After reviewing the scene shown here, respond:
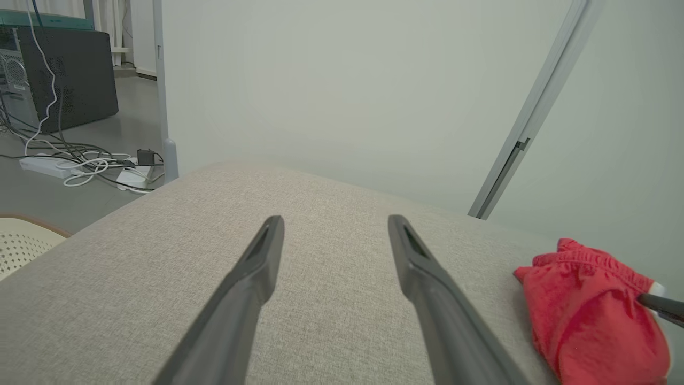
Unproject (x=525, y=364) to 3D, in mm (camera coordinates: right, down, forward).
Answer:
(161, 140, 221)

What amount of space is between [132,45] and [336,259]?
3.744m

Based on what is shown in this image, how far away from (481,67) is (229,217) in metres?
0.663

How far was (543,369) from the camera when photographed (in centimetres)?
22.2

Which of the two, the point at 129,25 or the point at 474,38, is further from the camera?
the point at 129,25

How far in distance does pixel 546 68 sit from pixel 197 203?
79.8cm

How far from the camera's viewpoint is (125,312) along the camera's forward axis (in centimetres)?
20.0

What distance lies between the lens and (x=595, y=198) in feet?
2.324

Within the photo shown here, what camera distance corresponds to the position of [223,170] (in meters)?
0.470

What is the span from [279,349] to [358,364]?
0.062 metres

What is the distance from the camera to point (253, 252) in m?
0.085

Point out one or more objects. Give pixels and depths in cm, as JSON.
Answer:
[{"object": "garment", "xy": [588, 305], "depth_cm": 21.0}]

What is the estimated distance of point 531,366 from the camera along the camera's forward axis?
222mm

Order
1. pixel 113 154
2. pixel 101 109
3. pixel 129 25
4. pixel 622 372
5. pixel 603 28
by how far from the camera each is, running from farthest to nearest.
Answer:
pixel 129 25 → pixel 101 109 → pixel 113 154 → pixel 603 28 → pixel 622 372

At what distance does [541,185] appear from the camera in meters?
0.726

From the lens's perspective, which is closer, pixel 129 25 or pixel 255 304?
pixel 255 304

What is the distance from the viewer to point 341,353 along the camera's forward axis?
204 mm

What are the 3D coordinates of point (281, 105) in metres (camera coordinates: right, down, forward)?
(-0.167, -0.282, 0.737)
